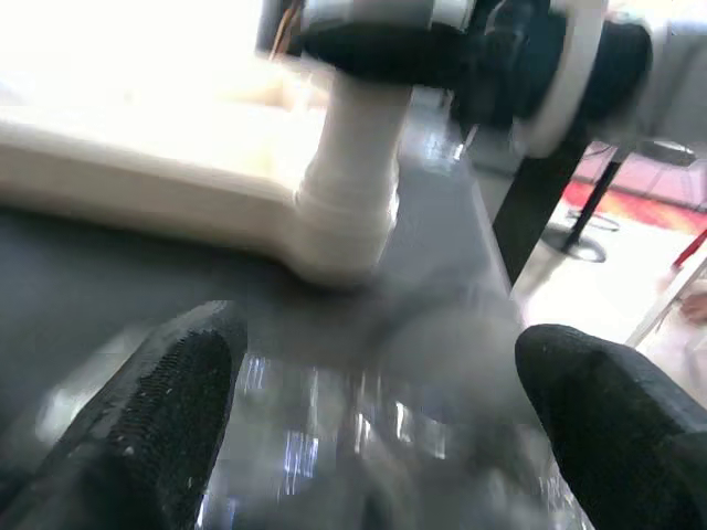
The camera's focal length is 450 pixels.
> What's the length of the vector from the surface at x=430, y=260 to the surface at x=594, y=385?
0.294 m.
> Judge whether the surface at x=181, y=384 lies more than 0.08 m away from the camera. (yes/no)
No.
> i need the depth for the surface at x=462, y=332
0.293 m.
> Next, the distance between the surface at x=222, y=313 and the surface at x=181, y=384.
0.025 m.
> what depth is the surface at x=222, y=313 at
0.090 m.
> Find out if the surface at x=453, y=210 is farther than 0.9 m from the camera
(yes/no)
No.
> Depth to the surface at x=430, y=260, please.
0.367 m.
